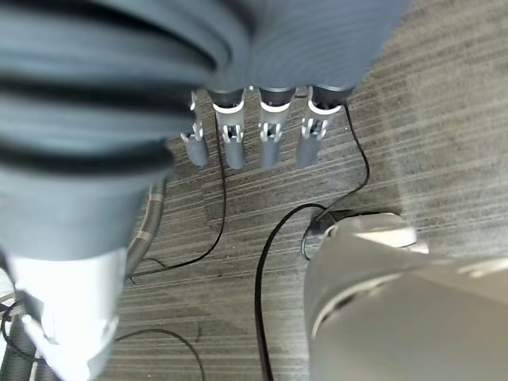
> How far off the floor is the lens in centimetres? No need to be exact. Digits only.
63
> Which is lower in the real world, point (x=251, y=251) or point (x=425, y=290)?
point (x=251, y=251)
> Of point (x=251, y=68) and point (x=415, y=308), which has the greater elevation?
point (x=251, y=68)
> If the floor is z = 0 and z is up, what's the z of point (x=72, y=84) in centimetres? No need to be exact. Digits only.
60
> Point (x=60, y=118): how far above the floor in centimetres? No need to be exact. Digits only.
60
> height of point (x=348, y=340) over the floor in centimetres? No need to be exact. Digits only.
47
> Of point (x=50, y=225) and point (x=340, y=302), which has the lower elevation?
point (x=340, y=302)
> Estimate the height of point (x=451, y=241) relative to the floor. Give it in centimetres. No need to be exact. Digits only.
0
